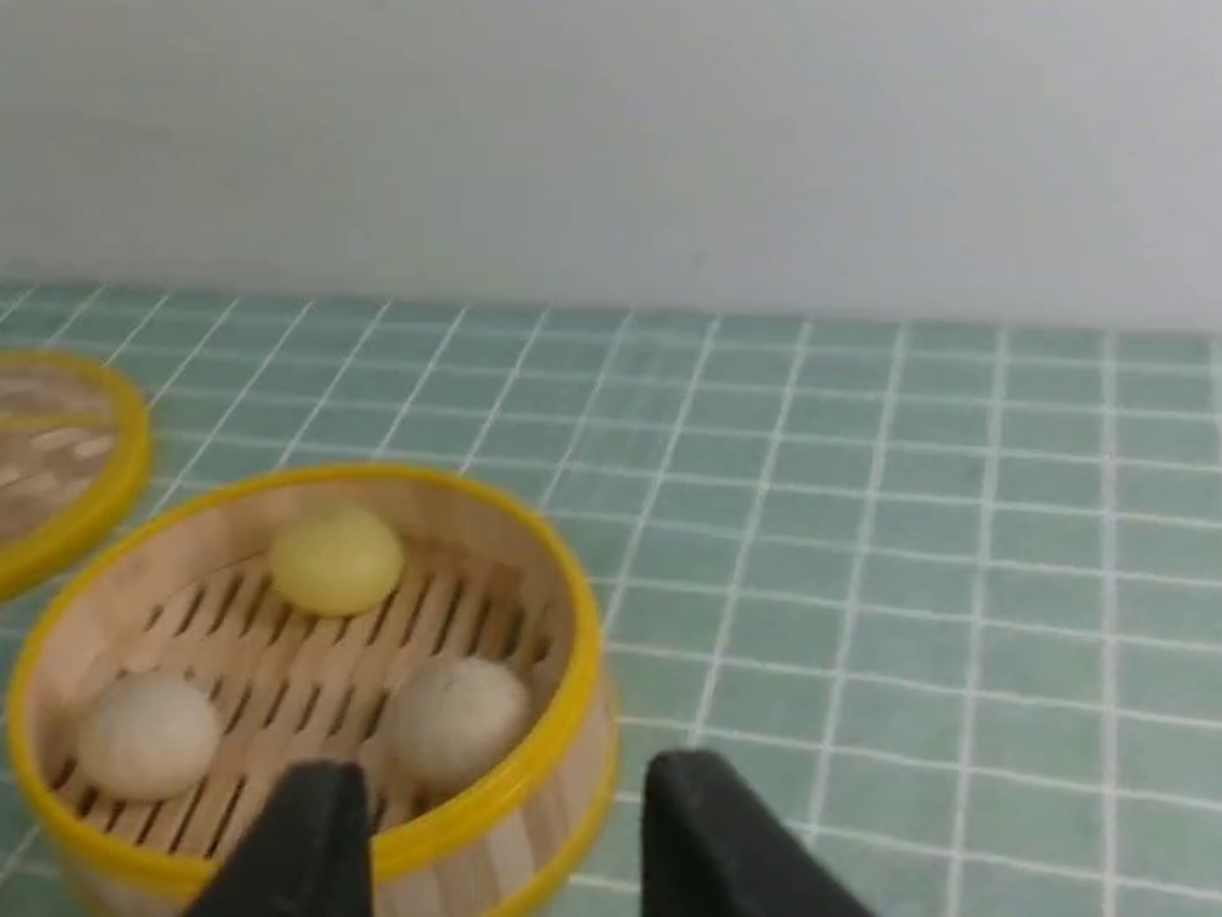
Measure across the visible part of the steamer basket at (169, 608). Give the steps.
True size ≈ 20.2 cm
Edge pixels: (32, 805), (599, 663)
Apparent size = √((599 - 32)² + (805 - 663)²) = 585 px
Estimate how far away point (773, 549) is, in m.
0.687
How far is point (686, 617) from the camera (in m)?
0.660
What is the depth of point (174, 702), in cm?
59.1
